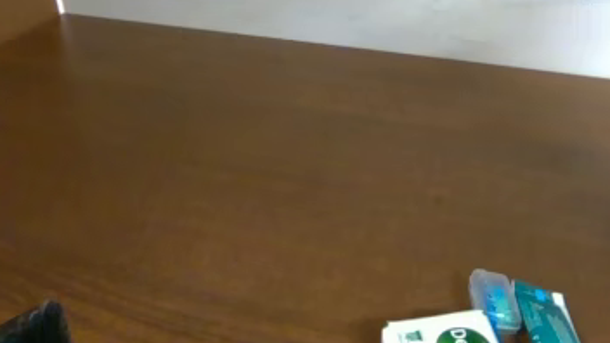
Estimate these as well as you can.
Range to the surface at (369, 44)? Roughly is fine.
~0.65 metres
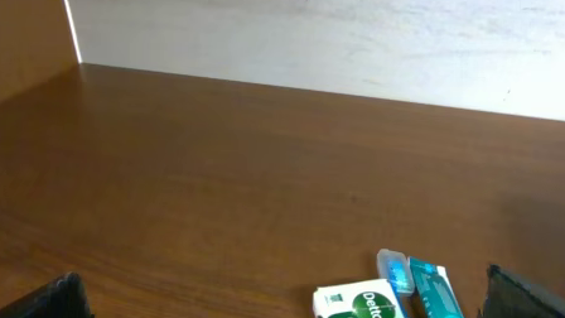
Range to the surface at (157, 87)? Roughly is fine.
~0.66 metres
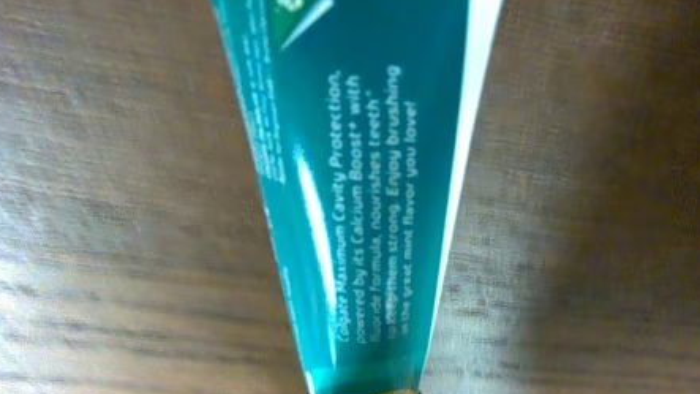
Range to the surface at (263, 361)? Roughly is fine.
~0.09 metres
